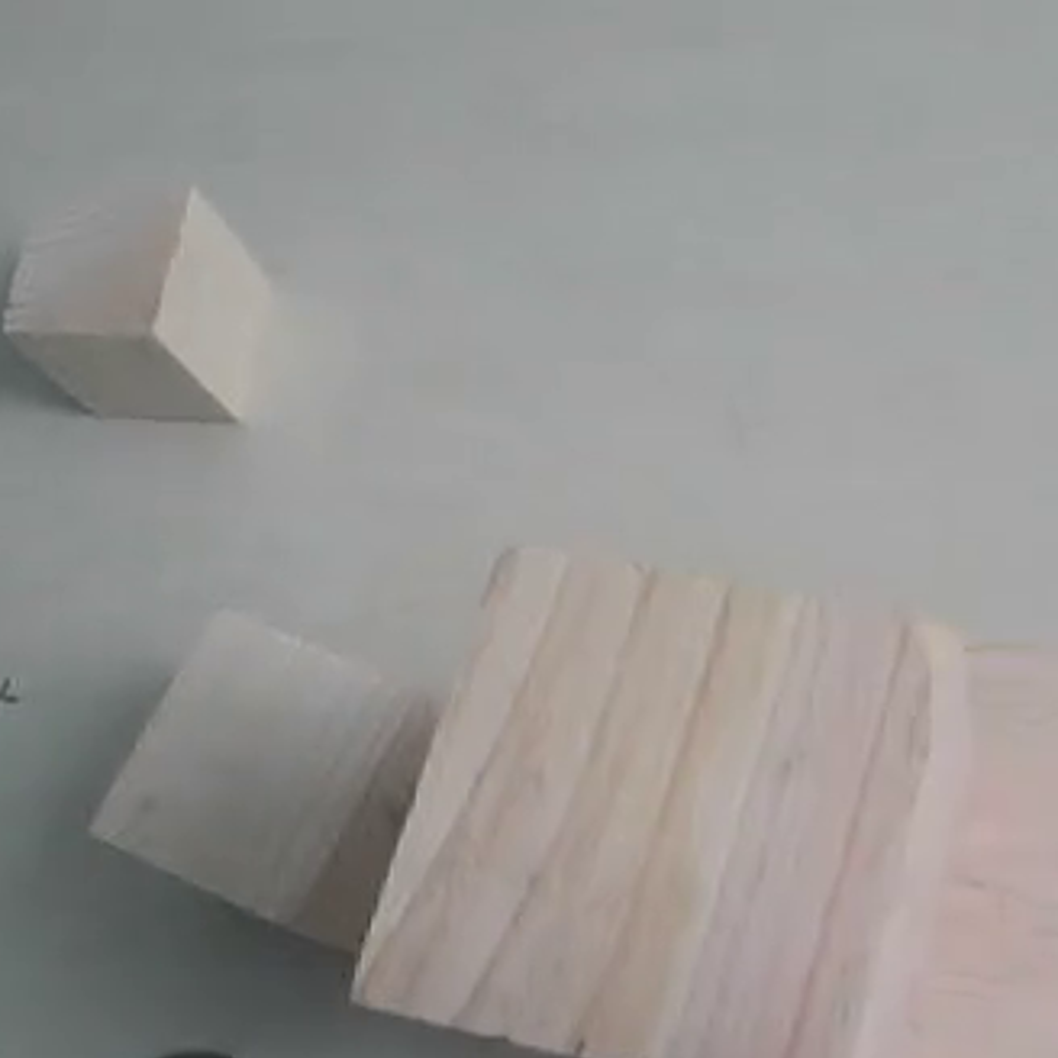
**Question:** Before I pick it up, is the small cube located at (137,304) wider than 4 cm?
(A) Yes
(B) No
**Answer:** (A)

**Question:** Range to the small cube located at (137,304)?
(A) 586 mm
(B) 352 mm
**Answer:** (B)

